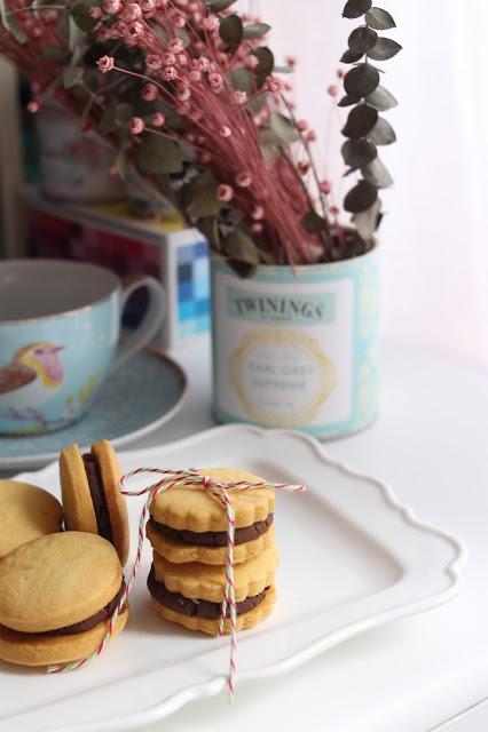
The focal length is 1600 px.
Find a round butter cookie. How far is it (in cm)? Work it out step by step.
Position in the image: (206, 551)
Opposite edges: (152, 547), (270, 546)
Size in the image = sqrt((270 - 152)^2 + (547 - 546)^2) = 118 px
Real size: about 4.5 cm
Distance = focal length * real size / size in the image = 1600 * 4.5 / 118 = 61.0 cm
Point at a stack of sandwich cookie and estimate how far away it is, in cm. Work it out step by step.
Position in the image: (207, 553)
Opposite edges: (204, 631), (221, 468)
Size in the image = sqrt((221 - 204)^2 + (631 - 468)^2) = 164 px
Real size: about 6.3 cm
Distance = focal length * real size / size in the image = 1600 * 6.3 / 164 = 61.5 cm
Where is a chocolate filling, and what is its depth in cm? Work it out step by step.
Position in the image: (213, 534)
Opposite edges: (152, 527), (267, 530)
Size in the image = sqrt((267 - 152)^2 + (530 - 527)^2) = 115 px
Real size: about 4.3 cm
Distance = focal length * real size / size in the image = 1600 * 4.3 / 115 = 59.8 cm
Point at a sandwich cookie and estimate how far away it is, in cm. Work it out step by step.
Position in the image: (206, 591)
Opposite edges: (151, 595), (274, 589)
Size in the image = sqrt((274 - 151)^2 + (595 - 589)^2) = 123 px
Real size: about 4.7 cm
Distance = focal length * real size / size in the image = 1600 * 4.7 / 123 = 61.1 cm
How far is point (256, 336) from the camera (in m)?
0.768
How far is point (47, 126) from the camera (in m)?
0.987
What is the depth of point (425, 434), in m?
0.802
